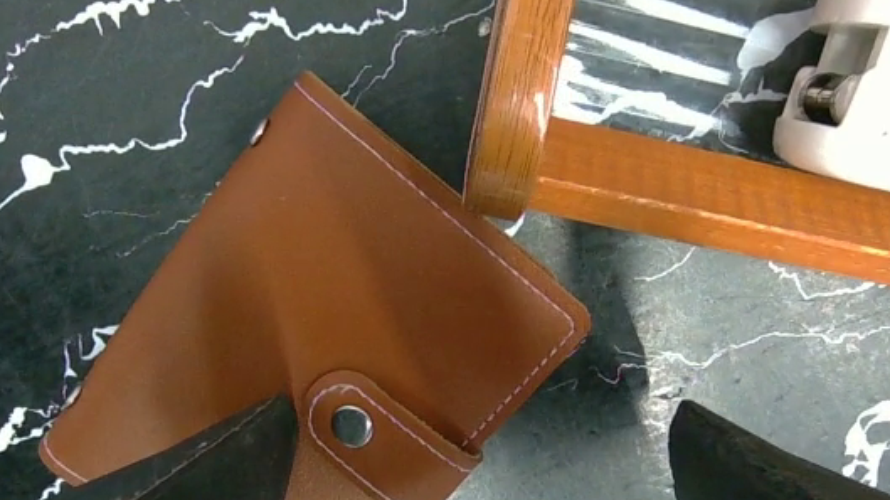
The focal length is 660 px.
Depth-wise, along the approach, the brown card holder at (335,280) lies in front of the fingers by 15 millimeters.
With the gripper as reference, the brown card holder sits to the left.
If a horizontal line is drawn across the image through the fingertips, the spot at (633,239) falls above it.
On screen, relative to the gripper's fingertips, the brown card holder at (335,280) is higher.
